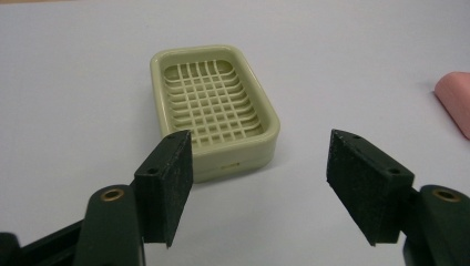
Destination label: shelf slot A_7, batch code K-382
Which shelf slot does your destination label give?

Slot A_7

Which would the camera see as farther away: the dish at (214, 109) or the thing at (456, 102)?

The thing at (456, 102)

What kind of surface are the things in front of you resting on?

A plain, whitish flat surface

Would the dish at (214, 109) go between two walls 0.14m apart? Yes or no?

Yes

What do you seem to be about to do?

Grasp the pale green slotted dish

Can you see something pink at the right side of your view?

Yes, a pink object is partly in view on the right.

